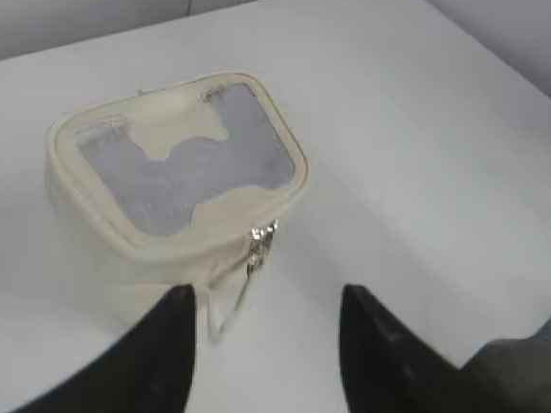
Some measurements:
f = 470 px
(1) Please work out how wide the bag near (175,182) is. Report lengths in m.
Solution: My estimate is 0.168 m.
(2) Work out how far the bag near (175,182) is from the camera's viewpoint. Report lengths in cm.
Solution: Roughly 32.8 cm from the viewpoint.
